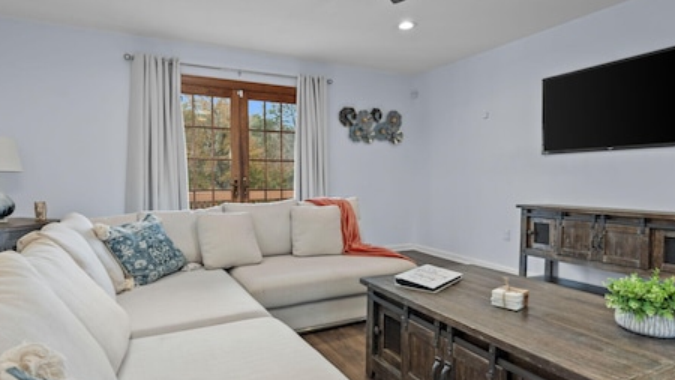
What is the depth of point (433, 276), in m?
2.122
